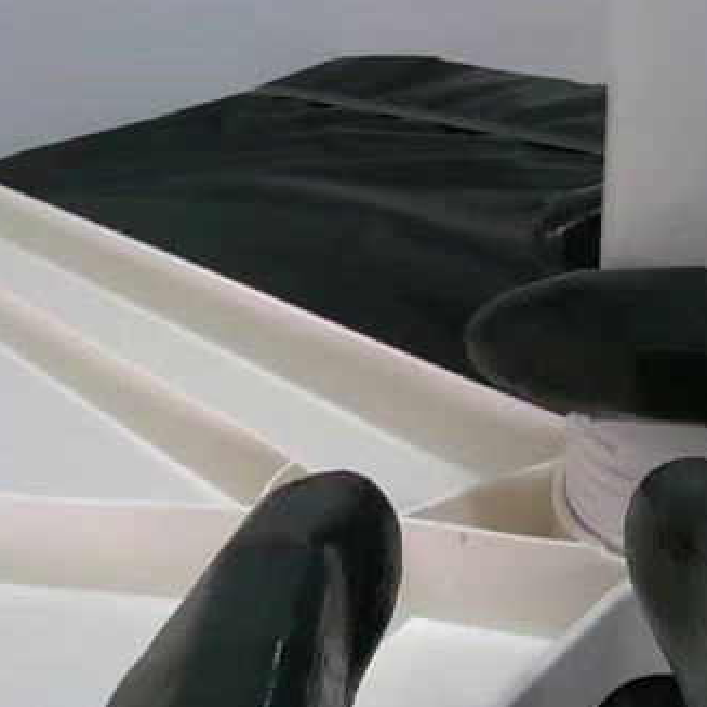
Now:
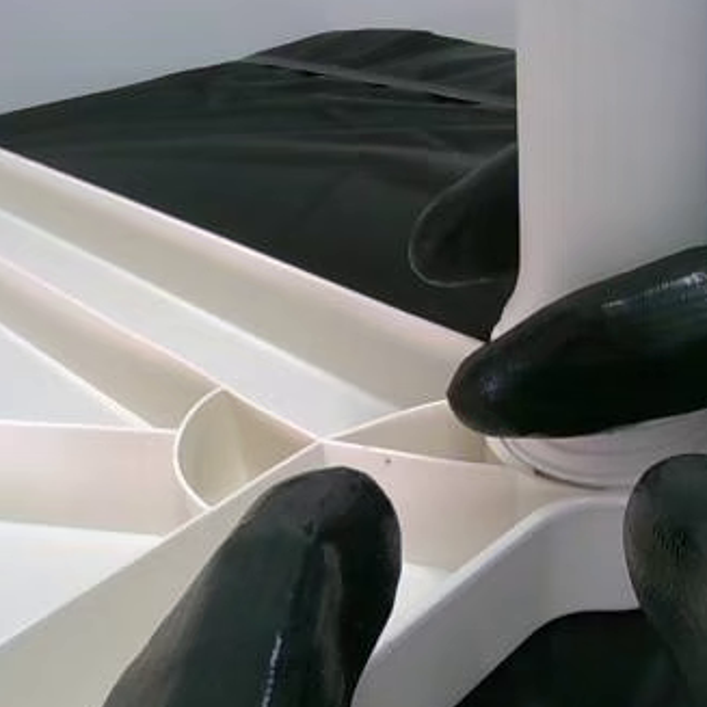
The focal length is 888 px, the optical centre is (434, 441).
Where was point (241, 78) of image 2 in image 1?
[254, 111]
